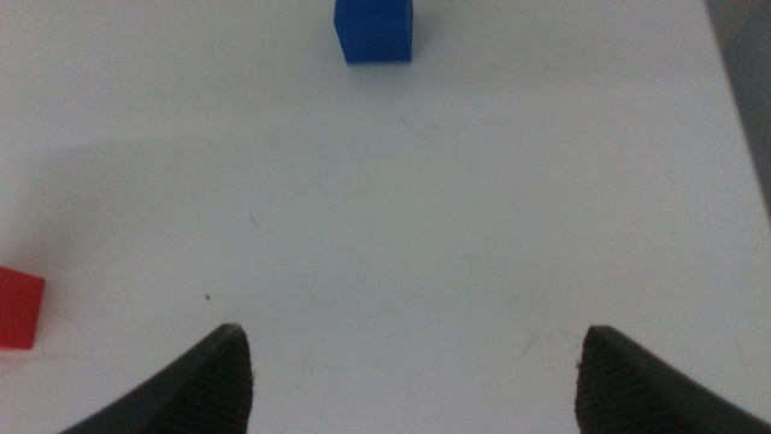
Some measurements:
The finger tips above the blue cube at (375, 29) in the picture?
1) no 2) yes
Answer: 1
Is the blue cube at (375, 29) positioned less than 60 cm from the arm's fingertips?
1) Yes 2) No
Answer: 1
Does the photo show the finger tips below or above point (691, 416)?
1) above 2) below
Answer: 1
